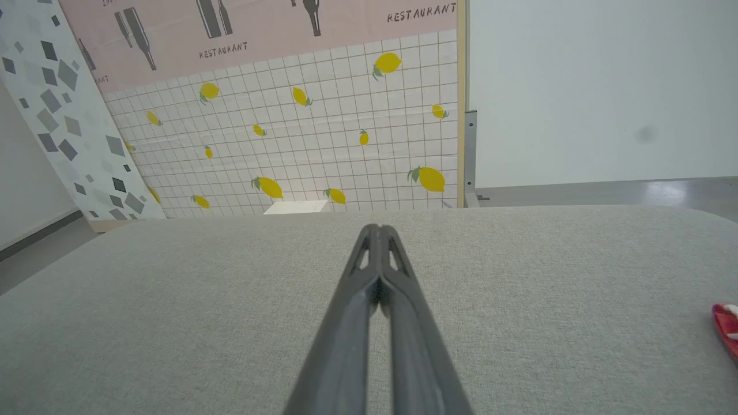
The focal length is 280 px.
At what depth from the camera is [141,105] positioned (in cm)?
100.4

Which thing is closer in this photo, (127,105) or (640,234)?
(640,234)

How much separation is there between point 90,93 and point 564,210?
151.8cm

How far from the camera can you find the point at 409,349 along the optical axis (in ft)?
0.207

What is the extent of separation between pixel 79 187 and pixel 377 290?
5.950 ft

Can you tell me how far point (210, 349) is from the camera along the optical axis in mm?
248

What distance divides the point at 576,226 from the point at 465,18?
606mm

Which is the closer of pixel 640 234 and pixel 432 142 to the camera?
pixel 640 234

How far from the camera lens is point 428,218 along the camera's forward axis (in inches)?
15.89

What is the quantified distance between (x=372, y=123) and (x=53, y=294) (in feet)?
2.514

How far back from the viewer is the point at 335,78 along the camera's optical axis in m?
0.830

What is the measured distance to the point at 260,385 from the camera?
0.214 meters

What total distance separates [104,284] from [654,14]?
137.1 cm

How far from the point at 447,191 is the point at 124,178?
1.330 m

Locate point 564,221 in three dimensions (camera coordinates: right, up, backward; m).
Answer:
(0.245, -0.018, -0.352)

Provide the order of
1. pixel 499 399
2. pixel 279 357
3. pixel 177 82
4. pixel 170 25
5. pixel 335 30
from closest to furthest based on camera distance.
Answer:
pixel 499 399 < pixel 279 357 < pixel 335 30 < pixel 170 25 < pixel 177 82

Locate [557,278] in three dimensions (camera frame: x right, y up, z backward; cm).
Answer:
(17.7, -6.7, -26.3)

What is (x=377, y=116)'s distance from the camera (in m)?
0.856

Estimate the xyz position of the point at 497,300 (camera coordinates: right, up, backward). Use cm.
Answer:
(11.5, -8.3, -25.0)

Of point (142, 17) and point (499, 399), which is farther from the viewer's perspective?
point (142, 17)

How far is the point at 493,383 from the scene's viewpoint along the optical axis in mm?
190

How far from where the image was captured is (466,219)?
0.390 m

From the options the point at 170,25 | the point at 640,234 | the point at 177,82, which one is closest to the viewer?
the point at 640,234
